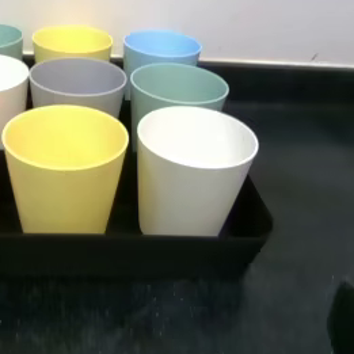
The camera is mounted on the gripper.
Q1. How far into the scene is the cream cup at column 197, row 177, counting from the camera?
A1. 25.6 cm

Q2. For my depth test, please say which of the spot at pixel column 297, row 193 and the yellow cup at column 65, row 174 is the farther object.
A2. the spot at pixel column 297, row 193

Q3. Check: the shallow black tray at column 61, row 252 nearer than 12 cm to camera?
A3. no

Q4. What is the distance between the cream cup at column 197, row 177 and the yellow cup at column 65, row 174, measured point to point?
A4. 7.5 cm

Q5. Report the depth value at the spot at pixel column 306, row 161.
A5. 44.7 cm

